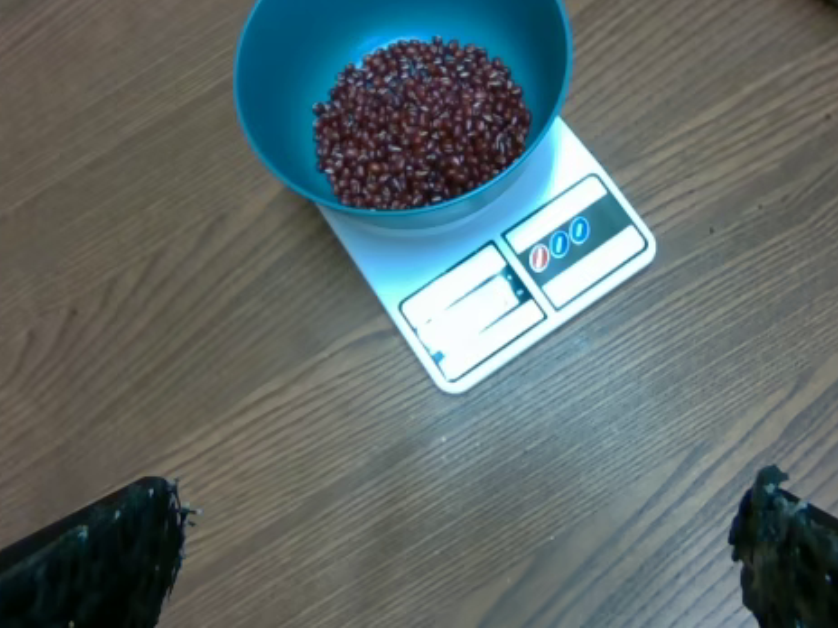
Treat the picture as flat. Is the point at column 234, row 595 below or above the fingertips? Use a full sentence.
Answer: In the picture, the point at column 234, row 595 is below the fingertips.
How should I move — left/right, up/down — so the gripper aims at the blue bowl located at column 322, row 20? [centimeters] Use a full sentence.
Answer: Before approaching the blue bowl, the arm must first move 8.3 centimeters to the left and 7.1 centimeters up.
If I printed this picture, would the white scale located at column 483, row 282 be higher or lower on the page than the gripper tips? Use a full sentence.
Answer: The white scale located at column 483, row 282 is higher in the picture.
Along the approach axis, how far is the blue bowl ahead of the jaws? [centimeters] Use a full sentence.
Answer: The along-axis distance from the fingertips to the blue bowl works out to 30.0 centimeters.
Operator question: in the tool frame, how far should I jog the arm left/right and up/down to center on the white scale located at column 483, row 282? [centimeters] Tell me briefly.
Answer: Move 1.0 centimeters to the right and 6.7 centimeters down.
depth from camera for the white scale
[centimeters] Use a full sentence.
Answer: Along the camera's viewing axis, the white scale is 34.3 centimeters out.
